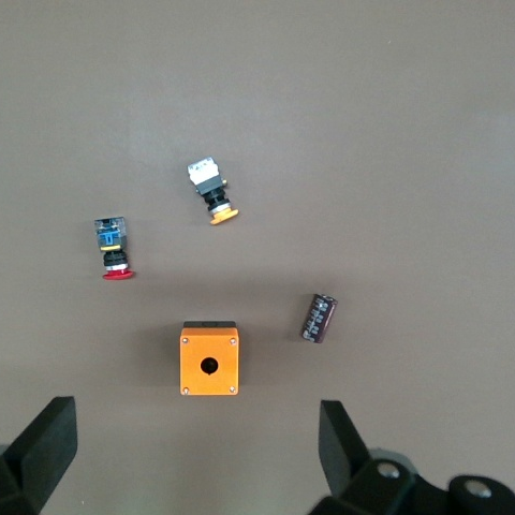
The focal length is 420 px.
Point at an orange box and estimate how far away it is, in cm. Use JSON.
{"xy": [208, 343], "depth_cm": 51.0}
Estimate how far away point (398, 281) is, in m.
0.57
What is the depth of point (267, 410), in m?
0.59
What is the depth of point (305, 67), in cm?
52.0
